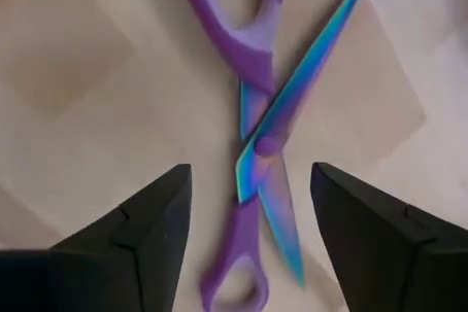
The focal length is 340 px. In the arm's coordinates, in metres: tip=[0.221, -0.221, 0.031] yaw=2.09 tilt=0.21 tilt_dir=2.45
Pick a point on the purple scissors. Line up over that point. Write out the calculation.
Purple scissors: at (268, 112)
Spot straight below the gripper: (233, 141)
Gap right in the picture ≈ 0.014 m
Gap up in the picture ≈ 0.013 m
Picture right, in the arm's axes = (cos(yaw), sin(yaw)) = (cos(2.09), sin(2.09)) = (-0.496, 0.868)
Picture up, in the arm's axes = (-sin(yaw), cos(yaw)) = (-0.868, -0.496)
Move = gap right × picture right + gap up × picture up = 0.014 × (-0.496, 0.868) + 0.013 × (-0.868, -0.496) = (-0.018, 0.006) m
Goal = tip + move = (0.221, -0.221) + (-0.018, 0.006) = (0.203, -0.215) m
Length of the move = √((-0.018)² + 0.006²) = 0.019 m
Lined up to begin with (within 0.02 m)? 0.019 < 0.02, so yes
